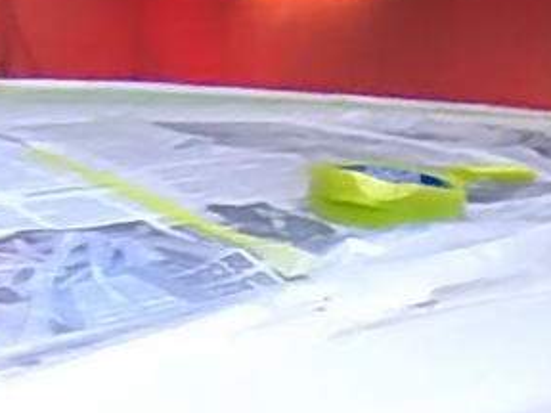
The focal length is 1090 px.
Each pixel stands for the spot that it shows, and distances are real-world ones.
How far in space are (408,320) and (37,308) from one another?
0.16m

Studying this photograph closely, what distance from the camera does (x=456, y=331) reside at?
0.48 meters

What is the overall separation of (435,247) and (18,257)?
0.671 feet

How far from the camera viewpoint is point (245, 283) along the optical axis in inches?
20.10

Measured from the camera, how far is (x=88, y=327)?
45.0 cm

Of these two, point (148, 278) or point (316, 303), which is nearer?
point (316, 303)

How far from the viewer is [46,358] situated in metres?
0.41

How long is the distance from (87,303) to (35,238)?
0.294 ft

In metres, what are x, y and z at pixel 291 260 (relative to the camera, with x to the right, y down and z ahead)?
(0.008, 0.027, 0.526)

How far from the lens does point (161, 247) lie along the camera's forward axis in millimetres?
547

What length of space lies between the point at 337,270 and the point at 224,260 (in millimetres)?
60

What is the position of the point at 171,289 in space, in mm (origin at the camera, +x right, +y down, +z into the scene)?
(-48, 39, 505)

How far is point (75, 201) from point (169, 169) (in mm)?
110

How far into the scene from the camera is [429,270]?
0.50 meters

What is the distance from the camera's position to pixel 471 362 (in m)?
0.47

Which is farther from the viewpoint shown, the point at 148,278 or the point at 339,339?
the point at 148,278

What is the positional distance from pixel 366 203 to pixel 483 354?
0.15 metres

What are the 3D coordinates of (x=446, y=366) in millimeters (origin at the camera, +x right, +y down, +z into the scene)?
(74, 69, 466)

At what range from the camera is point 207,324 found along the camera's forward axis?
445 mm

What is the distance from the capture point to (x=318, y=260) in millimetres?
523
